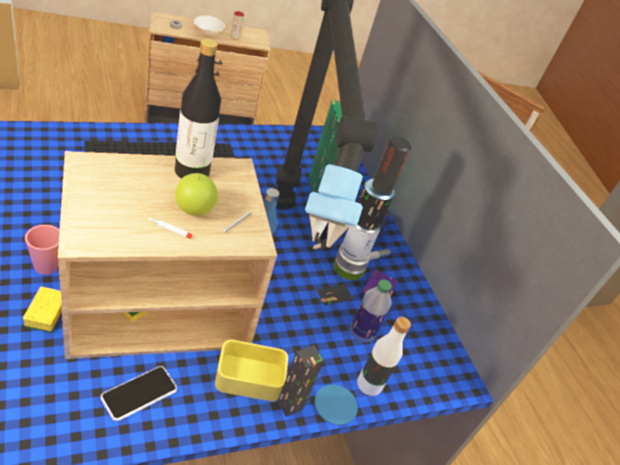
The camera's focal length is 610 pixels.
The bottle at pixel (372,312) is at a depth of 1.42 m.
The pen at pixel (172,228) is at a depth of 1.17 m.
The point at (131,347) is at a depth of 1.32 m.
